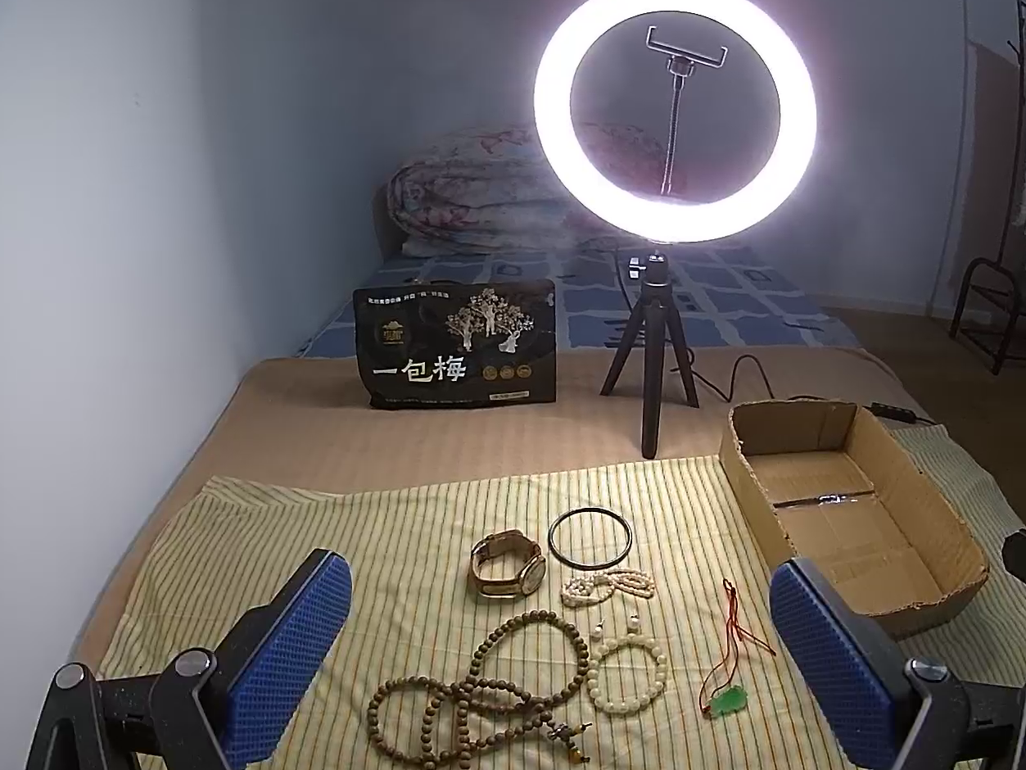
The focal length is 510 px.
Input: What does the black snack bag measure across?
a) 3.6 cm
b) 7.1 cm
c) 14.3 cm
Output: c
Input: Estimate the distance from the camera to the black snack bag.
a) 83.9 cm
b) 55.9 cm
Output: b
Input: From the image, estimate how long the black snack bag really is.
a) 42.3 cm
b) 23.3 cm
Output: b
Input: How far from the cardboard box at (824, 486) is the small black tripod at (657, 316)?
a) 12.9 cm
b) 24.2 cm
Output: b
Input: depth from camera for the cardboard box at (824, 486)
a) 95.0 cm
b) 44.9 cm
c) 200.9 cm
d) 21.2 cm
Output: b
